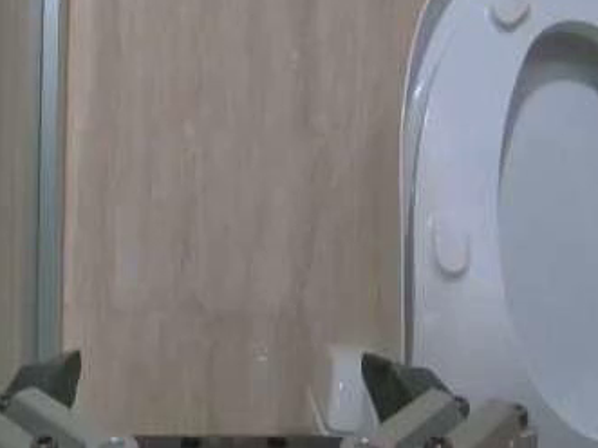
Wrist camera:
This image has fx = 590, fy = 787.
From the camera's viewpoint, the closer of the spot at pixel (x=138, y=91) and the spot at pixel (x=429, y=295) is the spot at pixel (x=429, y=295).
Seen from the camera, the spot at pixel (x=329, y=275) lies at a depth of 0.921 m.
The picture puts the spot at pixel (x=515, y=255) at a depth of 0.656 m.
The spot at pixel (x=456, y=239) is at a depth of 0.580 m.
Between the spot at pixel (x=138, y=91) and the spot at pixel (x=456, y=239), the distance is 0.513 m.
